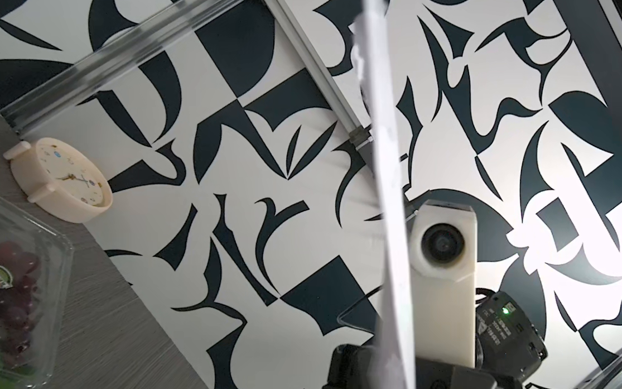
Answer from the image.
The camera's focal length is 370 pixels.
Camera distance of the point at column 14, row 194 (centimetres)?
62.4 centimetres
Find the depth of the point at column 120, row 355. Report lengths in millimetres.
585 millimetres
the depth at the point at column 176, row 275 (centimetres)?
76.7 centimetres
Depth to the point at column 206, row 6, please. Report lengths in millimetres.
748 millimetres
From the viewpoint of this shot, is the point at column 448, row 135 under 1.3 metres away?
yes
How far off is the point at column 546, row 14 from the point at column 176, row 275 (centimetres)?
86.4 centimetres
